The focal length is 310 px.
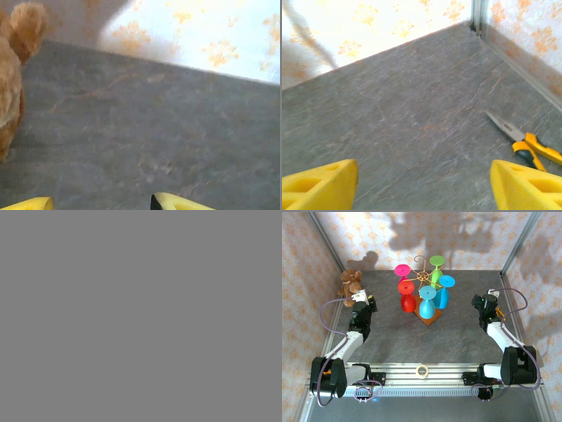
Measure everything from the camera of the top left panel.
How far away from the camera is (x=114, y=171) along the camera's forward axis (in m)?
0.34

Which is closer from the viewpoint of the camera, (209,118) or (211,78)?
(209,118)

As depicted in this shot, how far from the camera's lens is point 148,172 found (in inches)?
13.80

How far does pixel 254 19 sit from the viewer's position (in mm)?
470

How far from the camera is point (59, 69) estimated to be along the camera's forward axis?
18.14 inches

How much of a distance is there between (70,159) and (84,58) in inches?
7.96

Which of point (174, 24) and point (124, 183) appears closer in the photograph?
point (124, 183)

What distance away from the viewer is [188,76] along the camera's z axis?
50.6cm

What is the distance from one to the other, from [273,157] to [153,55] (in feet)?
0.76

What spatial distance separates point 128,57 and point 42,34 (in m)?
0.21

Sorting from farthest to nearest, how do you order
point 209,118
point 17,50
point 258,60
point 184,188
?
point 258,60 > point 209,118 > point 184,188 > point 17,50

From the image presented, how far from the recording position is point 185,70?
0.52 m

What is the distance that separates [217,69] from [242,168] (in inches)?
7.73

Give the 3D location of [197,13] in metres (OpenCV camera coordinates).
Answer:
(0.084, -0.135, 0.470)

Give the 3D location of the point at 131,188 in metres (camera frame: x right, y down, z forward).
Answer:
(-0.009, 0.088, 0.330)

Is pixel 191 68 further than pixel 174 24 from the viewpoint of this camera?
Yes

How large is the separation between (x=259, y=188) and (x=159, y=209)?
316 millimetres

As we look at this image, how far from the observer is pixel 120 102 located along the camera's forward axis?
1.409 ft

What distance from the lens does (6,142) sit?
304mm

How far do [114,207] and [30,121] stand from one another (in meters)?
0.15

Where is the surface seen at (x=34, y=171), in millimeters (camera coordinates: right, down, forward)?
(-113, 71, 321)

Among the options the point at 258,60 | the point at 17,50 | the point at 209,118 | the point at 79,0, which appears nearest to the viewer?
the point at 17,50

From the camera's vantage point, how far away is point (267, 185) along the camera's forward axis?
0.37 m
